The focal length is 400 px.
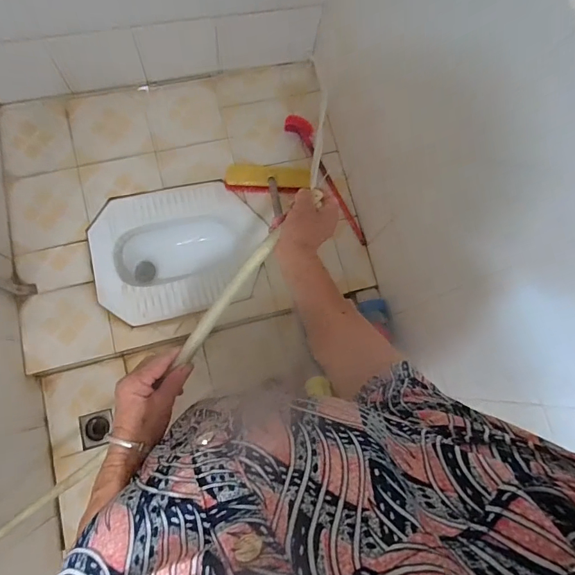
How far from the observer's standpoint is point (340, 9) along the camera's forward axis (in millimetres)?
1297

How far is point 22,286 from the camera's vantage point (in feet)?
4.08

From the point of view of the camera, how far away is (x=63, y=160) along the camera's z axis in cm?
140.8

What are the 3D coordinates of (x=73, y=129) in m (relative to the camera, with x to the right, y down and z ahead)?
(-0.770, -0.569, 1.434)

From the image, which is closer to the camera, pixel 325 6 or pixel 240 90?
pixel 325 6

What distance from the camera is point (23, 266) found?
1277 millimetres

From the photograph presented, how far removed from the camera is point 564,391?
66.4 cm

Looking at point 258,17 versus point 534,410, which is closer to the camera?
point 534,410

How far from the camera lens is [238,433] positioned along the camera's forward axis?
263mm

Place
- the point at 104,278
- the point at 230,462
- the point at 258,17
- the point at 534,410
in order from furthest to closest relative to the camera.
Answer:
the point at 258,17 > the point at 104,278 > the point at 534,410 > the point at 230,462

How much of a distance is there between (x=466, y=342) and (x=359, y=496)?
2.719ft

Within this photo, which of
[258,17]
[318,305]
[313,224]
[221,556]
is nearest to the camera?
[221,556]

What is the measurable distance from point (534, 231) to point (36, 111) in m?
1.60

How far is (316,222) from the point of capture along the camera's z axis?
1.749 feet

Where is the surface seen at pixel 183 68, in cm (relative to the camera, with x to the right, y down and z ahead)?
(-38.0, -80.3, 146.1)

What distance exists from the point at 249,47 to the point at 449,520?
1.62 metres

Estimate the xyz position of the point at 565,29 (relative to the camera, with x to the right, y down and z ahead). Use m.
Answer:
(0.381, -0.354, 0.546)

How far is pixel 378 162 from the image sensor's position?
3.940 feet

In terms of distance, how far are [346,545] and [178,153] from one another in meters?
1.50

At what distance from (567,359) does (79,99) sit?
1.66 metres

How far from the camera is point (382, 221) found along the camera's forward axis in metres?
1.25

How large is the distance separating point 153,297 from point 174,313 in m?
0.08

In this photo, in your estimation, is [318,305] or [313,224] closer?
[318,305]
